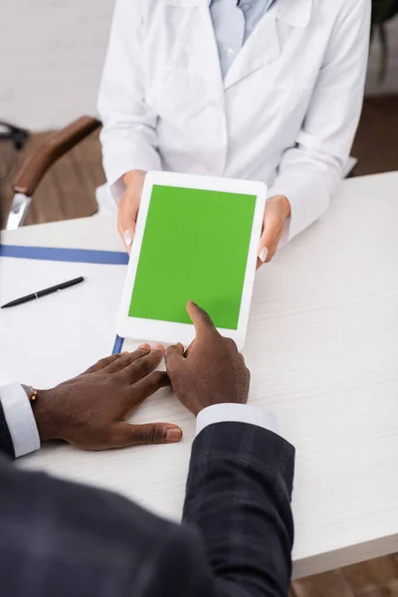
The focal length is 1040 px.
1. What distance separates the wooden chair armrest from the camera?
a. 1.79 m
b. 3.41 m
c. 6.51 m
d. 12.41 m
a
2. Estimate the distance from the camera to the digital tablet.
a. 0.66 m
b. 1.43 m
b
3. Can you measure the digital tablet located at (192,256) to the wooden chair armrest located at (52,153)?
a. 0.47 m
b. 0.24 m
a
